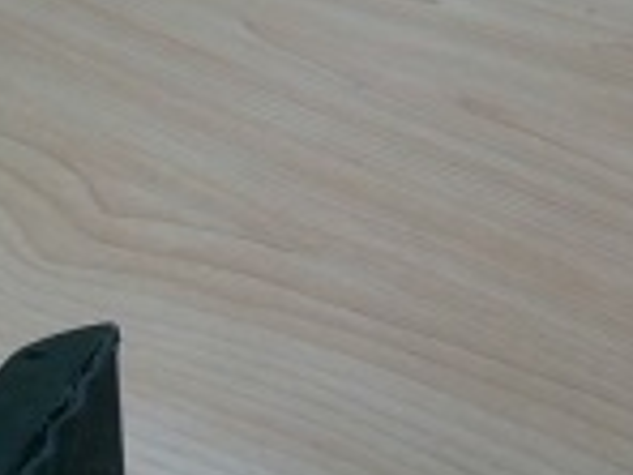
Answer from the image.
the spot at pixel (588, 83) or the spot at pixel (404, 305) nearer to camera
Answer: The spot at pixel (404, 305)
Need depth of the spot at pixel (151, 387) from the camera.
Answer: Around 24.0cm
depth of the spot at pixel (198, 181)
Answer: Around 29.7cm
